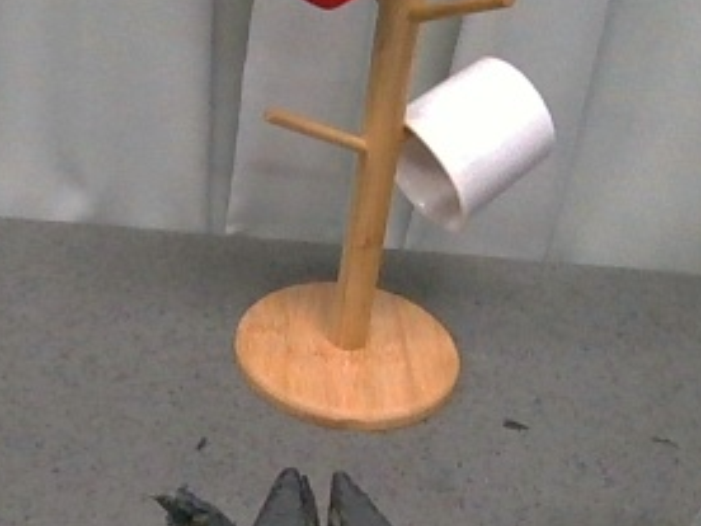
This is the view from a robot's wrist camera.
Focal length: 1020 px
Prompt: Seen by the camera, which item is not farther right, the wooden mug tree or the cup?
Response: the wooden mug tree

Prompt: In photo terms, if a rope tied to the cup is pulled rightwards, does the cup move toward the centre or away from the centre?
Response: away from the centre

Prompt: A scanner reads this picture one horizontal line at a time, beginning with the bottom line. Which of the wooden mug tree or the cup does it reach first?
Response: the wooden mug tree

